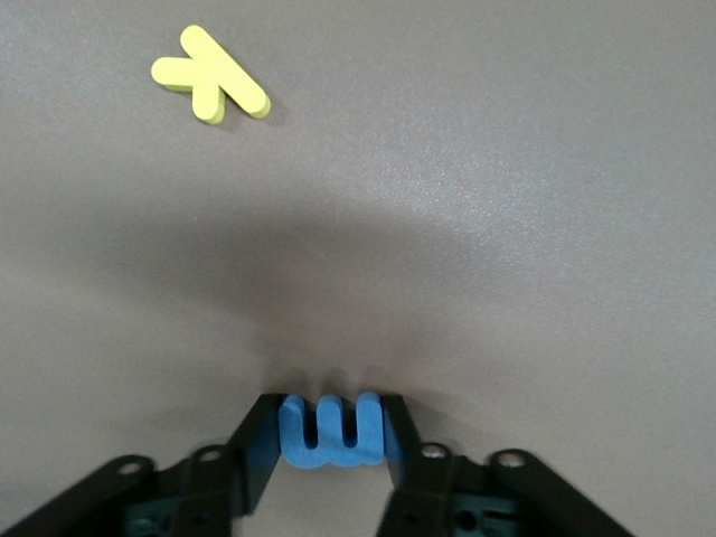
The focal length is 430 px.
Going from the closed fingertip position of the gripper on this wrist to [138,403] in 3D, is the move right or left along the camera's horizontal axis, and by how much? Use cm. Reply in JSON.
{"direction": "left", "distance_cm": 6.7}

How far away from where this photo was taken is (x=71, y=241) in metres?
0.146

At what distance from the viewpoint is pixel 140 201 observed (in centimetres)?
14.4

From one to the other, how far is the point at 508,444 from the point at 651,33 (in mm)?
143

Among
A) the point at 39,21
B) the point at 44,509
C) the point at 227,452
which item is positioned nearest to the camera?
the point at 44,509

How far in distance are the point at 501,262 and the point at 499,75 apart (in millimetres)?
61

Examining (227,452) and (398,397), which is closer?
(227,452)

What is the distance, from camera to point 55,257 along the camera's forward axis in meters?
0.146

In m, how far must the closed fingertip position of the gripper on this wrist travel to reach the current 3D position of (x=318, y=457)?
0.022

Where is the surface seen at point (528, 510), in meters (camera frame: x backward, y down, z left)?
(-0.093, 0.052, -0.037)

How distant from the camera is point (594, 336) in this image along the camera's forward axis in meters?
0.146

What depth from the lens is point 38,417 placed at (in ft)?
0.498

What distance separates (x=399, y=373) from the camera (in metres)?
0.148

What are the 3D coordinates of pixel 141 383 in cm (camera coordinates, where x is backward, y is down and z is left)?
(-15.0, 3.9, 7.6)

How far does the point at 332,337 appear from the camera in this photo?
0.484ft

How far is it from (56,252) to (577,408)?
187 mm

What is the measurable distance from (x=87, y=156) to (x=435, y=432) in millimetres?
151

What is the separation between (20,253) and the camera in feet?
0.480

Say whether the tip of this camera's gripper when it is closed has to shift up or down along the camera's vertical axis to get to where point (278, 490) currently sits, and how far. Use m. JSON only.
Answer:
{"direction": "down", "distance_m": 0.019}

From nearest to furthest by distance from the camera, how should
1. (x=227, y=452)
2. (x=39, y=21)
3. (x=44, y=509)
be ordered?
(x=44, y=509) < (x=227, y=452) < (x=39, y=21)

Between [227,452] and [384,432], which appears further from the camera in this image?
[384,432]

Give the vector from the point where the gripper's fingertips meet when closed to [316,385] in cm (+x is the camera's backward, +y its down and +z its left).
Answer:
(1.4, -2.0, 0.5)

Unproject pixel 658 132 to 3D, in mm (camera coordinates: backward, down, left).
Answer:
(-140, -45, -97)

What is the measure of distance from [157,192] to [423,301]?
96 millimetres

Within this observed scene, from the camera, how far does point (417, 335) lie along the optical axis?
14.7cm

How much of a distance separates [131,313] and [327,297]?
2.67 inches

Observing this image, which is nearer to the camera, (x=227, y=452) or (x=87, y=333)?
(x=227, y=452)
